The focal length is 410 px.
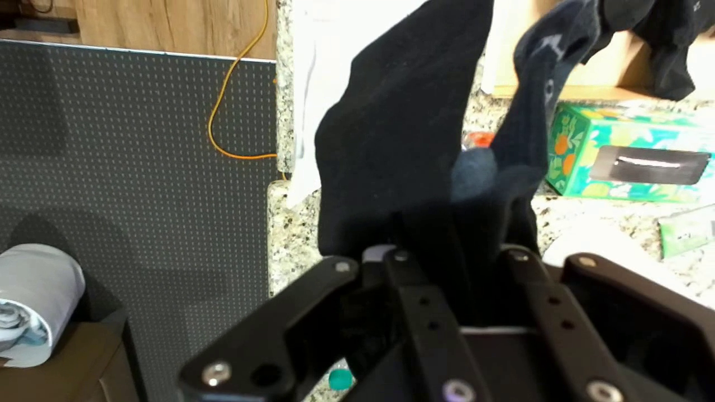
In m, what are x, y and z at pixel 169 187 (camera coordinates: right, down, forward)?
(-0.750, -0.057, 1.612)

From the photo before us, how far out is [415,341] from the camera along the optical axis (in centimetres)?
8.3

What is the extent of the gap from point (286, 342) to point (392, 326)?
2.8cm

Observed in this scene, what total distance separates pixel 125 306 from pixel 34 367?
1.249 ft

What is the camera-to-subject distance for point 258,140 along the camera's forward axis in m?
1.537

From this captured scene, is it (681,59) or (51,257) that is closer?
(681,59)

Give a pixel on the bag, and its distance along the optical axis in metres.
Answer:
[335, 56], 0.587 metres

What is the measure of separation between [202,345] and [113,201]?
855mm

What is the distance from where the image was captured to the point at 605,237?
0.601 m

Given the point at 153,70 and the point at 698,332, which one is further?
the point at 153,70

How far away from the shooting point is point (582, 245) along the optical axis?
0.595m

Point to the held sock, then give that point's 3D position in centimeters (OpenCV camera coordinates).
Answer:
[407,123], at (1.6, -2.7, 13.9)

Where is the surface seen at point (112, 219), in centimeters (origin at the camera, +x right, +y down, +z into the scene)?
(-100.9, 7.1, 167.1)

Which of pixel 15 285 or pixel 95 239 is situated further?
pixel 95 239

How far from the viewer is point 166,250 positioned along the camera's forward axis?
1.756 metres

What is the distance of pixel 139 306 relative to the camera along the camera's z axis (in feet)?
6.255

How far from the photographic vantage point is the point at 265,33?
134.5 cm

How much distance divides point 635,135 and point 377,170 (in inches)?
22.98

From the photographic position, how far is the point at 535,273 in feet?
0.388
